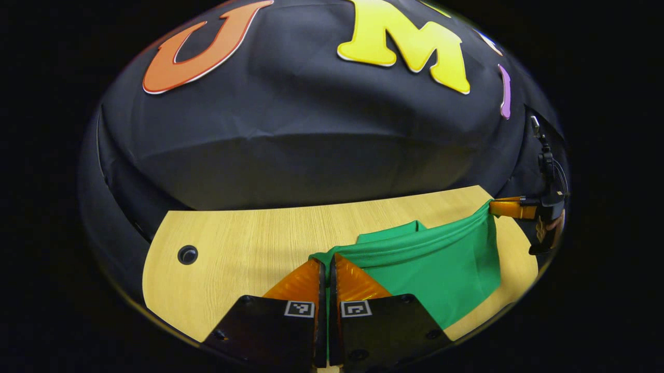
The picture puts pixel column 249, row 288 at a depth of 0.186 m.
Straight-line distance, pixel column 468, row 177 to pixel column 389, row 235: 0.438 m.
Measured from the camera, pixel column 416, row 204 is 0.383 m away.
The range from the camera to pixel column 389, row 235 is 0.290 m.
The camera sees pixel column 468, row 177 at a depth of 0.443 m.
